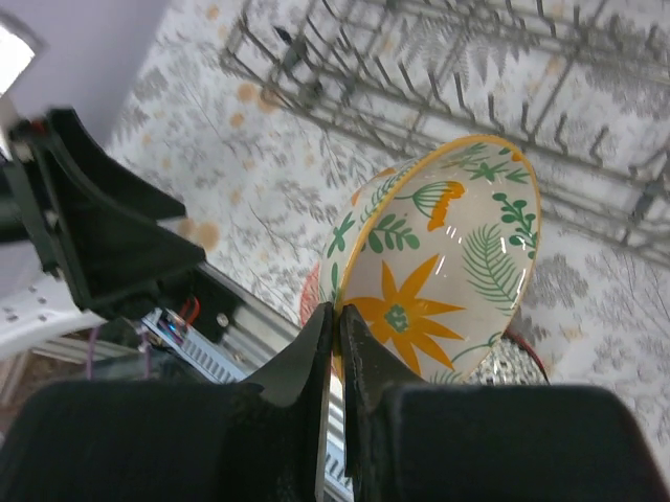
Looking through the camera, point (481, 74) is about 0.440 meters away.
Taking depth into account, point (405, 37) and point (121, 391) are 0.524 meters apart.
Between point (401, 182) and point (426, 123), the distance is 0.352 meters.
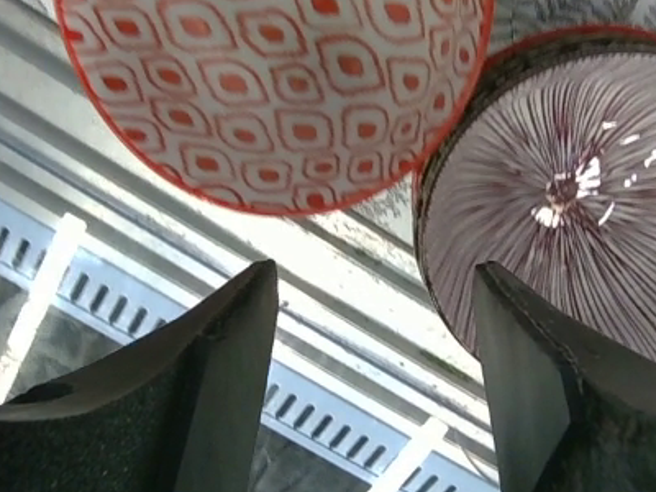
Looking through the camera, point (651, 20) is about 0.239 meters away.
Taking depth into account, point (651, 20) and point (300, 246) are 0.180 meters apart.
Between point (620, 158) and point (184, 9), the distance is 0.158 meters.
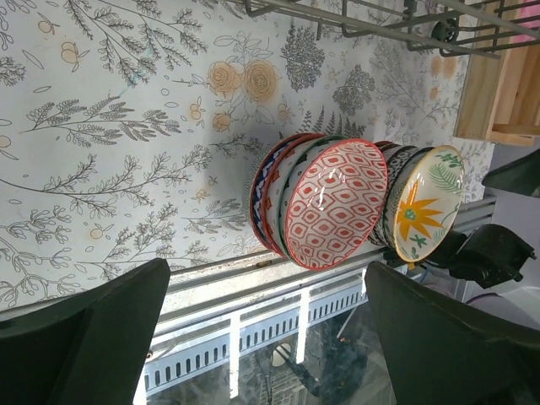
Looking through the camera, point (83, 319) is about 0.080 meters away.
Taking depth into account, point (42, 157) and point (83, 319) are 0.204 meters apart.
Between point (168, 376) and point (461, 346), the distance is 0.344 meters.
